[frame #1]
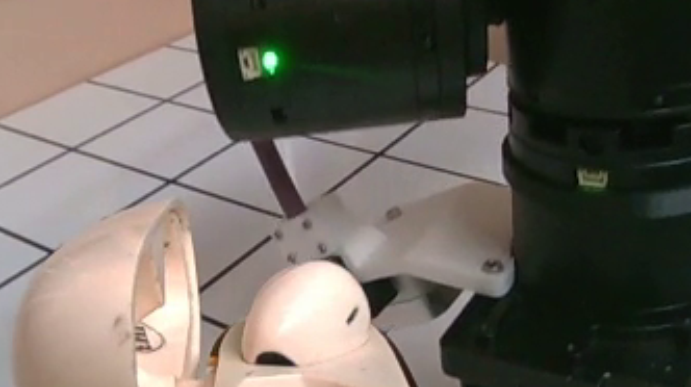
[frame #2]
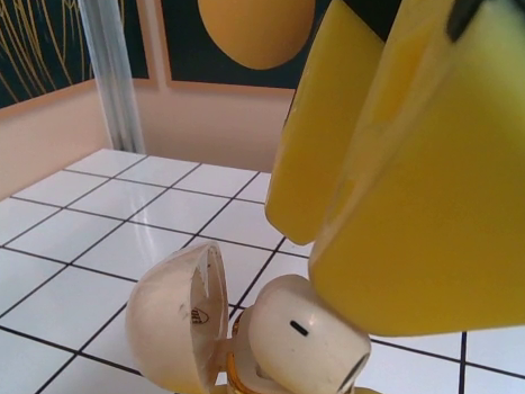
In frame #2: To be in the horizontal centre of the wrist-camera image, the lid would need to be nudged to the right.
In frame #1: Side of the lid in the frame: left.
